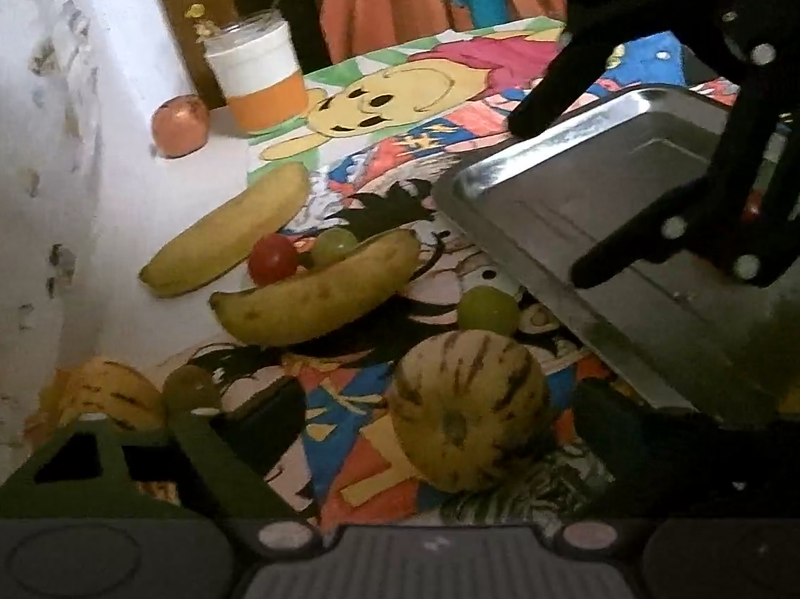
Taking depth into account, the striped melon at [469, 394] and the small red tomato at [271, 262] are 16 cm apart.
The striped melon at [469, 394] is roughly 5 cm across.
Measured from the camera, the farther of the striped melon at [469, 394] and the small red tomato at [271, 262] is the small red tomato.
